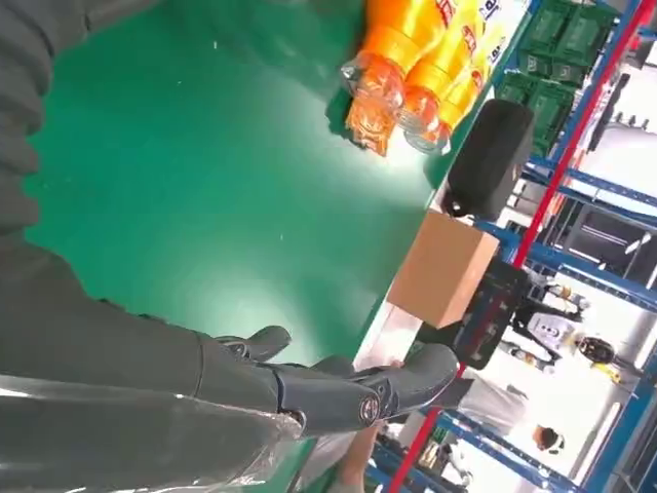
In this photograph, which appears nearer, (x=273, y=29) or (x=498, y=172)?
(x=273, y=29)

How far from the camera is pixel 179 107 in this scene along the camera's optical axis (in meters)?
0.29

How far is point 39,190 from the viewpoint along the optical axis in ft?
0.77

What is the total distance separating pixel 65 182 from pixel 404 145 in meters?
0.49

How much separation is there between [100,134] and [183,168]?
69mm

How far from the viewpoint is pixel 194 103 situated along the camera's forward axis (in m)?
0.30

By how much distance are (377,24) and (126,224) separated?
0.27m

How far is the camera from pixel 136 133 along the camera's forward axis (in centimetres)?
26.9

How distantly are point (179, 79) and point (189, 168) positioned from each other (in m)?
0.06

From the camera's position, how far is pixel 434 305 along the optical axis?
0.85m

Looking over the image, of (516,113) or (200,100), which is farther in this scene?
(516,113)

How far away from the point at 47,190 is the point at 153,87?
83 mm

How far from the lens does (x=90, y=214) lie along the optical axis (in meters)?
0.27

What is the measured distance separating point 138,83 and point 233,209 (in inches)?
5.54

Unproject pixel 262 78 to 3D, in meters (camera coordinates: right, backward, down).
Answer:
(-0.050, -0.342, -0.129)

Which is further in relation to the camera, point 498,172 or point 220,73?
point 498,172

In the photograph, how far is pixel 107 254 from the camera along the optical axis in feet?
0.94

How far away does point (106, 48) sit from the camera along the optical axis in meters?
0.23

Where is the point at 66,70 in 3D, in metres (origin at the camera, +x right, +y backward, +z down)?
(-0.129, -0.222, -0.087)

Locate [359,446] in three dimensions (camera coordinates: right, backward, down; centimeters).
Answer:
(8.7, -120.8, 54.9)

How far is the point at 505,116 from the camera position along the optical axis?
0.86 meters

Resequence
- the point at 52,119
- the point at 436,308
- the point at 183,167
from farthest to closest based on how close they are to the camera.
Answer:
the point at 436,308
the point at 183,167
the point at 52,119

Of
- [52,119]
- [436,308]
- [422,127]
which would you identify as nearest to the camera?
[52,119]
